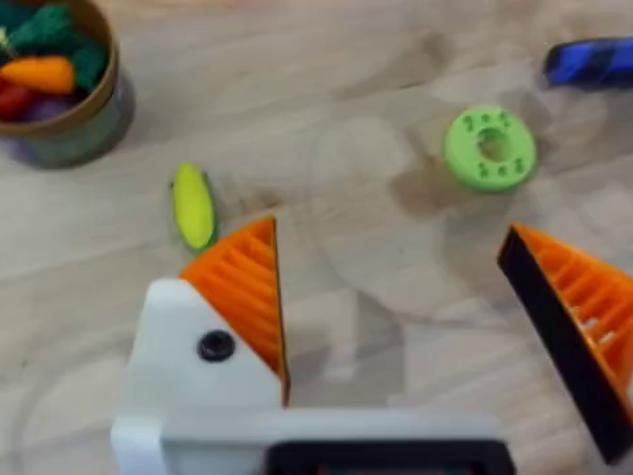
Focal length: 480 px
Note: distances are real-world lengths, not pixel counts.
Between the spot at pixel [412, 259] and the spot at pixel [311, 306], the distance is 11.1 cm.
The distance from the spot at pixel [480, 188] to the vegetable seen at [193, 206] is 29.5 cm.
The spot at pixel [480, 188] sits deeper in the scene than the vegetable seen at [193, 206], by 9.4 cm.
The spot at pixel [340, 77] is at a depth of 53.6 cm.
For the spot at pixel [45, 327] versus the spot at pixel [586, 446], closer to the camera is the spot at pixel [45, 327].
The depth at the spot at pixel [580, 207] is 53.3 cm.
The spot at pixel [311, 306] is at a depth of 43.9 cm.
